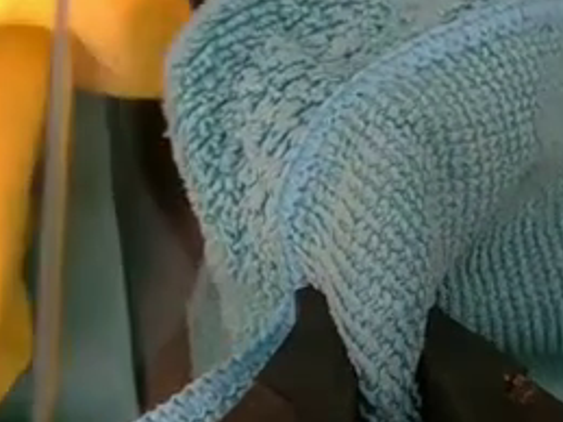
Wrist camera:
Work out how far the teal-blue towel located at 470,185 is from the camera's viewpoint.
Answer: approximately 9.9 centimeters
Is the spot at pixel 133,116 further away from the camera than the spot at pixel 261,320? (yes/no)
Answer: yes
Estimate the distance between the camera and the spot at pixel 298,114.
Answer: approximately 10.5 centimeters
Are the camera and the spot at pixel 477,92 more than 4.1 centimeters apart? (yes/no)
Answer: yes
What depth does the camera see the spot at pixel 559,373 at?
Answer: approximately 10.6 centimeters
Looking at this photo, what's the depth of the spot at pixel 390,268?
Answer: approximately 8.8 centimeters
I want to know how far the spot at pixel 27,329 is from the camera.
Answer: approximately 19.7 centimeters
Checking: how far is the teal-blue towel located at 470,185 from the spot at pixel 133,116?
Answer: approximately 12.1 centimeters
